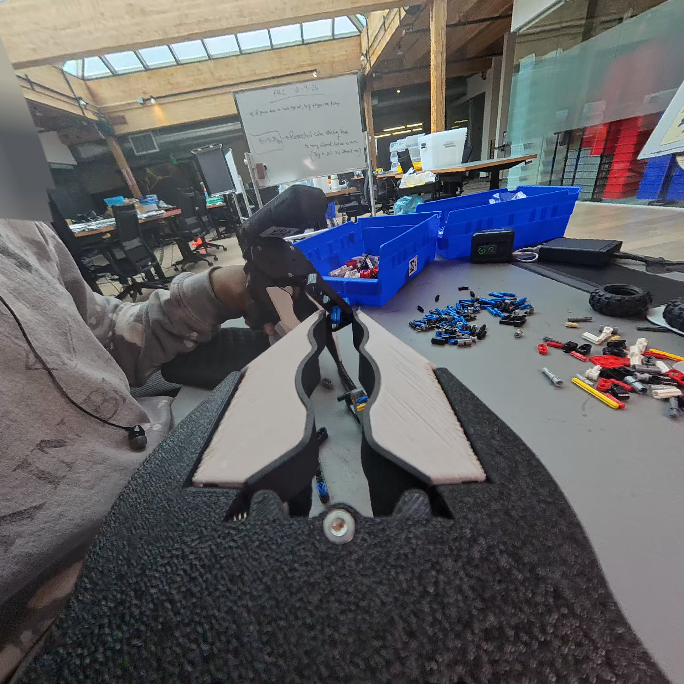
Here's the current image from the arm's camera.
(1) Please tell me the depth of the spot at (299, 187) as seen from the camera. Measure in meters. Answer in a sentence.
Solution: The distance between the lens and the spot at (299, 187) is 0.268 m.
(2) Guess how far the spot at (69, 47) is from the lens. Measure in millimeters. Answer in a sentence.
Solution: Measured from the camera, the spot at (69, 47) is 3833 mm away.
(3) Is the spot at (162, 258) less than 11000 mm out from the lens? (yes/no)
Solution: Yes.
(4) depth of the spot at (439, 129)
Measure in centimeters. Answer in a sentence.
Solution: The camera sees the spot at (439, 129) at a depth of 467.4 cm.
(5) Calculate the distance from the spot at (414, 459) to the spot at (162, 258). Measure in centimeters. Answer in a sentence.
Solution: Going straight from the spot at (414, 459) to the spot at (162, 258) covers 561.7 cm.
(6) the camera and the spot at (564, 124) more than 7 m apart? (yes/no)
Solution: No.
